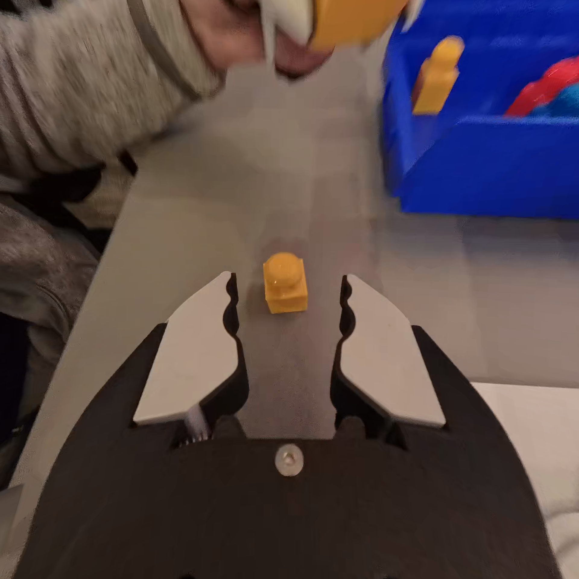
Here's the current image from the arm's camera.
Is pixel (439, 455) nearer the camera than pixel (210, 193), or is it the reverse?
pixel (439, 455)

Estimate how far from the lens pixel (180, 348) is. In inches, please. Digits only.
3.2

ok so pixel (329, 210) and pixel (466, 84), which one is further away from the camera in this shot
pixel (466, 84)

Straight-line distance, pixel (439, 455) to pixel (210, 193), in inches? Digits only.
11.1

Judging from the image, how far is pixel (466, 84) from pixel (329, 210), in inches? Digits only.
9.8

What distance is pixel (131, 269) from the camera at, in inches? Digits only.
9.3

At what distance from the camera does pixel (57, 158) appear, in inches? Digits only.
10.6

